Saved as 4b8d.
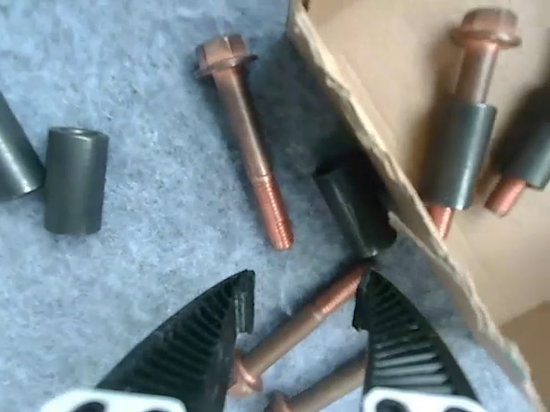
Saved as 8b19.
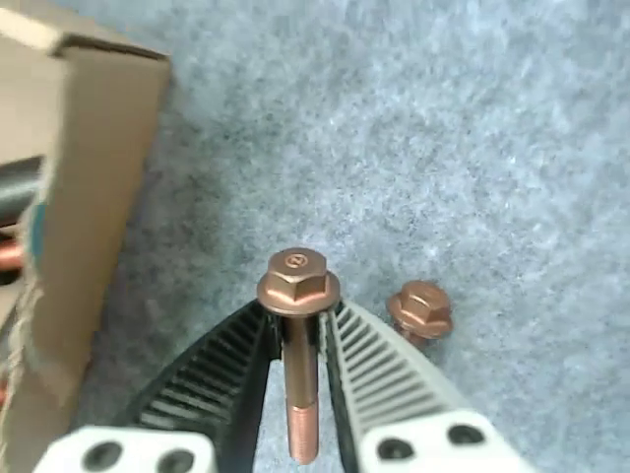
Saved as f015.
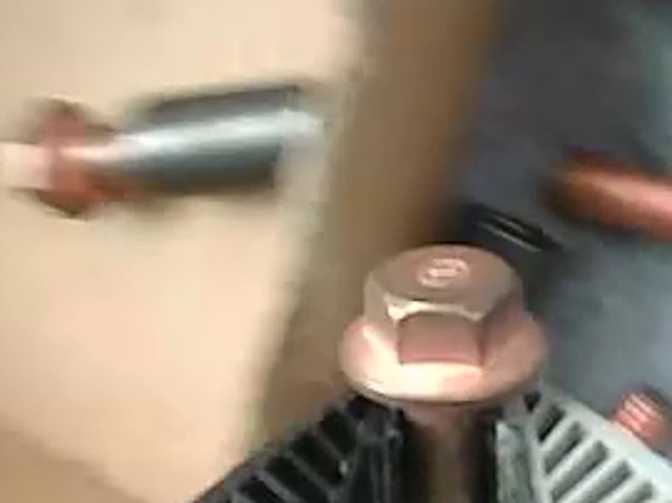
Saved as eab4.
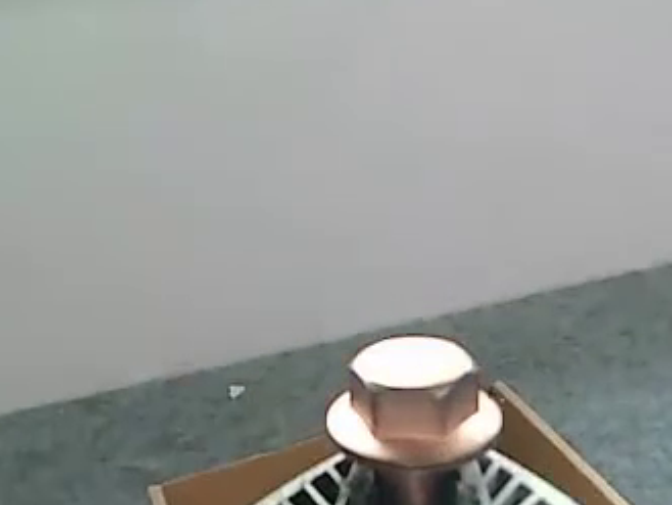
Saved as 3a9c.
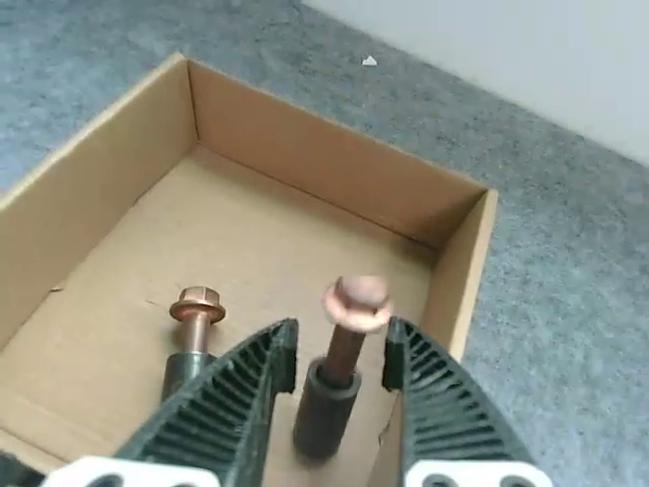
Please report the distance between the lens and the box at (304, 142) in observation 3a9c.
0.213 meters
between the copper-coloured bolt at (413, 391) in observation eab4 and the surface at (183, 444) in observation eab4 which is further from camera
The surface at (183, 444) in observation eab4
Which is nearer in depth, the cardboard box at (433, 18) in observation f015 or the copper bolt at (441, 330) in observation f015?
The copper bolt
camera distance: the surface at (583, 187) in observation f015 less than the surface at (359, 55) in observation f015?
Nope
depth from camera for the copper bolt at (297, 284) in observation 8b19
0.112 meters
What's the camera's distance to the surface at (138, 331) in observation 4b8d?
0.158 meters
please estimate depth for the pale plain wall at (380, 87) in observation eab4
0.498 meters
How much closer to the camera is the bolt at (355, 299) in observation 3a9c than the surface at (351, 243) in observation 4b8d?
0.034 meters
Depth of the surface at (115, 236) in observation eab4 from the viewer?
0.494 meters
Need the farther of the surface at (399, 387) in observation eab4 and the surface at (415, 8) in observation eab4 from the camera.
The surface at (415, 8) in observation eab4
